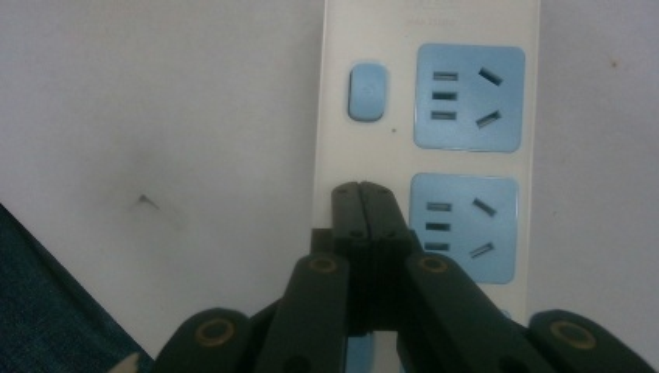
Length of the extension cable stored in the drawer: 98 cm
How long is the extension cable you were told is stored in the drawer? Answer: The extension cable in the drawer is 98 cm long.
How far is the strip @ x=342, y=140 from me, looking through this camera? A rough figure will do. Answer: Around 110 mm.
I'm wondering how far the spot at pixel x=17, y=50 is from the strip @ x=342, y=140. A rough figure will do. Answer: Around 147 mm.
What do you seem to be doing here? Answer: I seem to be reaching over a power strip with my gripper closed, perhaps to press one of its switches.
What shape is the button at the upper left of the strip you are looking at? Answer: It is a rectangle with rounded corners.
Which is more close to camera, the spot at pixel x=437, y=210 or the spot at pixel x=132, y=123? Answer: The spot at pixel x=437, y=210.
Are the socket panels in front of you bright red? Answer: No, they're light blue.
